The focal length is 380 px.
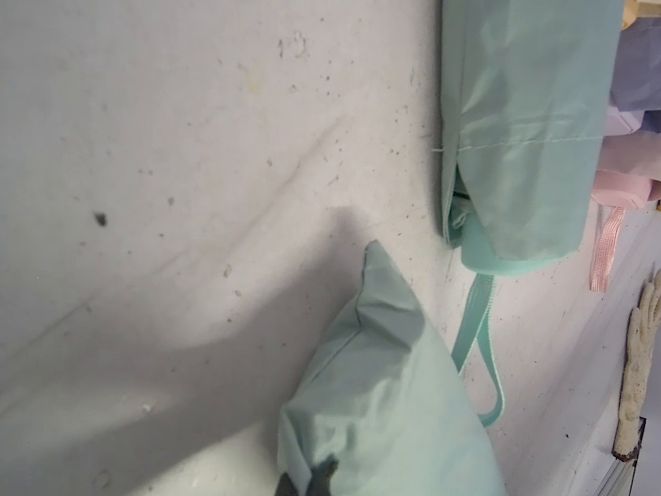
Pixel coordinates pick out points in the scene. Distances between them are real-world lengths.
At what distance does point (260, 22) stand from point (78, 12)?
0.04 metres

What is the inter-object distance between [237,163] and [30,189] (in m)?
0.04

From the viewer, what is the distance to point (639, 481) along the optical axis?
616 mm

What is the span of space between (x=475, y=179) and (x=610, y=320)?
1.091 feet

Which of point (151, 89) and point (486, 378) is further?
point (486, 378)

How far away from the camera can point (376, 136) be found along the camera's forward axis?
126 mm

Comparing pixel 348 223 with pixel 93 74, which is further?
pixel 348 223

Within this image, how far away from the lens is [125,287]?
0.262 feet

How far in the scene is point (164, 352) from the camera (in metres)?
0.09

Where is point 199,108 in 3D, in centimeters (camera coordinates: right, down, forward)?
(-3.0, -2.9, 8.6)

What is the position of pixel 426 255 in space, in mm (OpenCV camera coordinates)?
(37, 4, 153)

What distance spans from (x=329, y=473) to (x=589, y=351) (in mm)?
335

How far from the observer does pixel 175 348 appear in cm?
8.9

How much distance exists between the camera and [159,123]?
8.1cm

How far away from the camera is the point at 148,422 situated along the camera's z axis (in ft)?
0.28

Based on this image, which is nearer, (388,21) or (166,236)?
(166,236)

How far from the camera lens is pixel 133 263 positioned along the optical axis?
3.15 inches
